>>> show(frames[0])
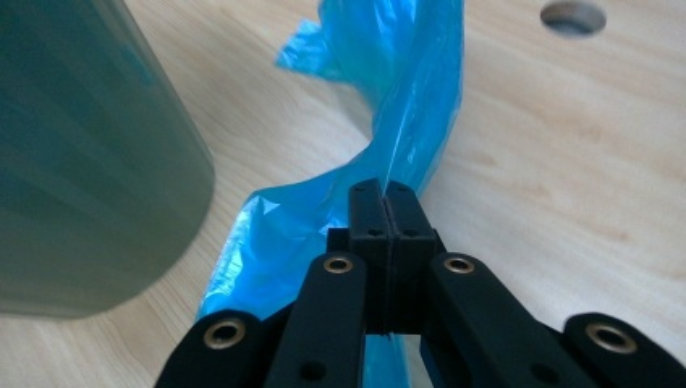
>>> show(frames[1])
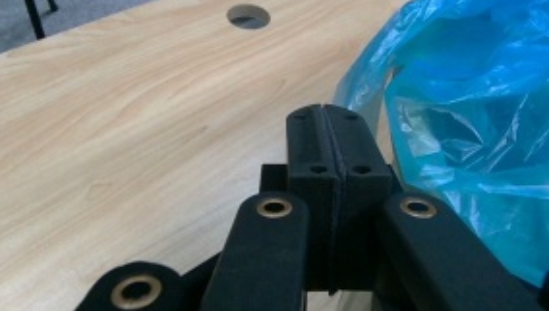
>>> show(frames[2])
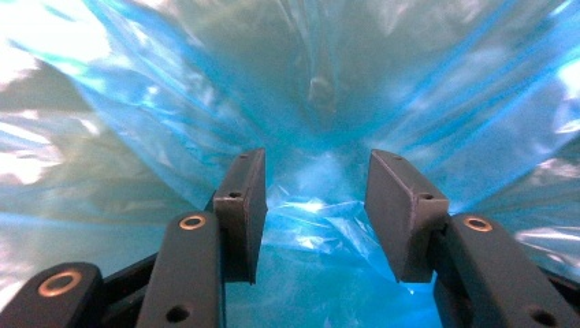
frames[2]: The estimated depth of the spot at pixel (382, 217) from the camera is 96 mm.
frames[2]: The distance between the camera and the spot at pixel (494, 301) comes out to 49 mm.
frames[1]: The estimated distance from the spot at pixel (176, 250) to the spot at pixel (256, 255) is 249 mm.
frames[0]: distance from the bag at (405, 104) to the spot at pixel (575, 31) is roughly 249 mm
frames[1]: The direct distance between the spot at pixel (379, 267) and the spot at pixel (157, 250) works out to 243 mm.
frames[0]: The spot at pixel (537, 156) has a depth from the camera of 232 mm.
